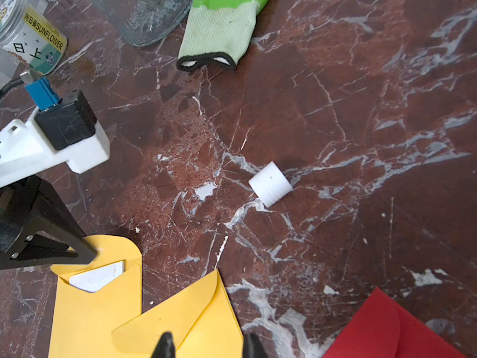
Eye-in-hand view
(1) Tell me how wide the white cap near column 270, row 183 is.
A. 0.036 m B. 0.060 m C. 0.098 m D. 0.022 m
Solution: D
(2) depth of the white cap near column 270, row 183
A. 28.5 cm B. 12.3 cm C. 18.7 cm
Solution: C
